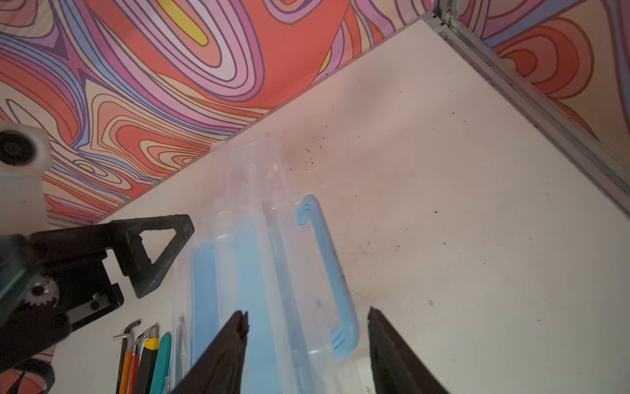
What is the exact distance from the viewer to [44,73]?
42.6cm

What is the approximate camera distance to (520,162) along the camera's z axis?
11.20 inches

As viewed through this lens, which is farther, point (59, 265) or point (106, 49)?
point (106, 49)

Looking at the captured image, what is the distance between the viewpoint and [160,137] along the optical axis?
0.583 metres

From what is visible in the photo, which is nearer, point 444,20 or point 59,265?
point 59,265

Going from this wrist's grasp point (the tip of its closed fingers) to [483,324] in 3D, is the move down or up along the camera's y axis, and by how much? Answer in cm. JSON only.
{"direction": "down", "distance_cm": 8.2}

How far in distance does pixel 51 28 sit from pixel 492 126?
0.731 m

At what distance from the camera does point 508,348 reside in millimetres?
230

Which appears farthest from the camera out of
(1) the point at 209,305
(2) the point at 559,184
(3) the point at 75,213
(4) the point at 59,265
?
(3) the point at 75,213

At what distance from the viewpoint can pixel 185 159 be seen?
65.4cm

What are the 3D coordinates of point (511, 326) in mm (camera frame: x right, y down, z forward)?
(223, 130, 234)

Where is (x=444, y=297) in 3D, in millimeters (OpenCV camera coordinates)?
(173, 115, 267)

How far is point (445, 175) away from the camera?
0.318 metres

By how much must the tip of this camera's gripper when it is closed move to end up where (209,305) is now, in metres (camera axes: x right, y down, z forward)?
(-0.150, 0.115, 0.264)

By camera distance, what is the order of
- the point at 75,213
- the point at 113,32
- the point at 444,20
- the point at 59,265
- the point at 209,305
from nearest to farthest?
the point at 59,265 < the point at 209,305 < the point at 113,32 < the point at 444,20 < the point at 75,213

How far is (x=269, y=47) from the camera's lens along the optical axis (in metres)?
0.468

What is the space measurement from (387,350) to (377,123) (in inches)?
15.25

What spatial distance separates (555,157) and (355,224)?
25.6cm

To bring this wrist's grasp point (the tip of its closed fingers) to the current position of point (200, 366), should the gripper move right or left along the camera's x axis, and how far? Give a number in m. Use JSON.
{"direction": "left", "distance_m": 0.029}

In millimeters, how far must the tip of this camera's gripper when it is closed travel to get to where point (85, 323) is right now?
180

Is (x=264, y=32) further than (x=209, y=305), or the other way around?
(x=264, y=32)

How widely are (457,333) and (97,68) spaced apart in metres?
0.726

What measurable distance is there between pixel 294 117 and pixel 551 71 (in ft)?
1.389

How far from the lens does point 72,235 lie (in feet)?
0.540

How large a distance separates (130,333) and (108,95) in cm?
49.2

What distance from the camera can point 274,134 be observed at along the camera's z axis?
0.514 meters

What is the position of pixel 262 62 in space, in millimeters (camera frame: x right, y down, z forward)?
(-89, -277, 488)
